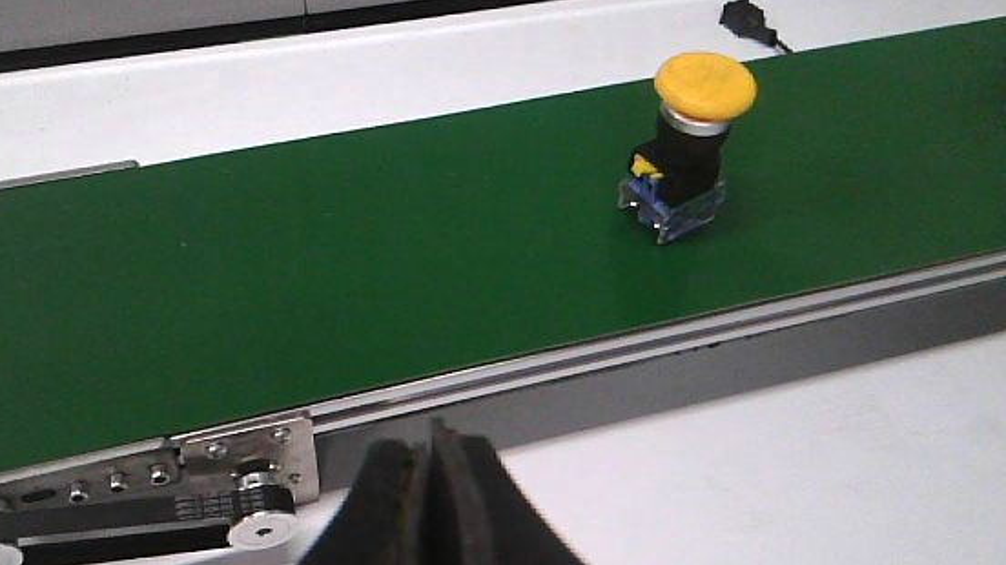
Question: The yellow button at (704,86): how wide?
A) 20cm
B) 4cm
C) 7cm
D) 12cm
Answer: B

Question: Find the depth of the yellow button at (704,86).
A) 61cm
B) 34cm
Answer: B

